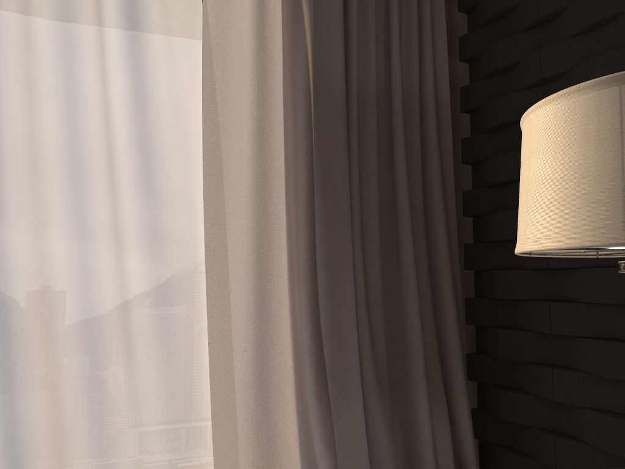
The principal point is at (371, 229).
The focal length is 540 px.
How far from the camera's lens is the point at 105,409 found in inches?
52.4

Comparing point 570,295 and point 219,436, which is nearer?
point 219,436

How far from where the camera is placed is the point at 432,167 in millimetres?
2025

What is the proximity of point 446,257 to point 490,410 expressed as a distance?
55cm

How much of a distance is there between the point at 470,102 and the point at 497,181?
0.35 meters

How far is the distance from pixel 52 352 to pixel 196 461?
486 mm

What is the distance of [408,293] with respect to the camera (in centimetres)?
180

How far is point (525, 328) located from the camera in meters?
1.75

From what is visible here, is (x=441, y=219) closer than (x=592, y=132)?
No

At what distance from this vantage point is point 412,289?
1.80 meters

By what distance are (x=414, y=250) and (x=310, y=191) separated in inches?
17.2

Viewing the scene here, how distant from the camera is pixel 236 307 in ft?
5.09

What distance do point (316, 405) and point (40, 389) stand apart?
0.68 metres

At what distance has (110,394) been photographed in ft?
4.38

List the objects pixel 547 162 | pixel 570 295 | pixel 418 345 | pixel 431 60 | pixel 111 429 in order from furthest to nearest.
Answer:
pixel 431 60 > pixel 418 345 > pixel 570 295 > pixel 111 429 > pixel 547 162

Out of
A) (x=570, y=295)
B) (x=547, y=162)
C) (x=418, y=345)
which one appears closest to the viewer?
(x=547, y=162)

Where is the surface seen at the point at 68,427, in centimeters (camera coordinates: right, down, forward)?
(-73, 48, 130)

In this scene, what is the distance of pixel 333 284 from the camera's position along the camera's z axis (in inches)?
67.0

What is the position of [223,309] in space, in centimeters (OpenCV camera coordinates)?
(-42, 23, 153)

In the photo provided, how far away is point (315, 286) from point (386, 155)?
2.07 feet

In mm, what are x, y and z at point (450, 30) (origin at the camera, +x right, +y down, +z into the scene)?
(334, -833, 2256)

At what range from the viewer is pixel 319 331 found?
1.57 metres
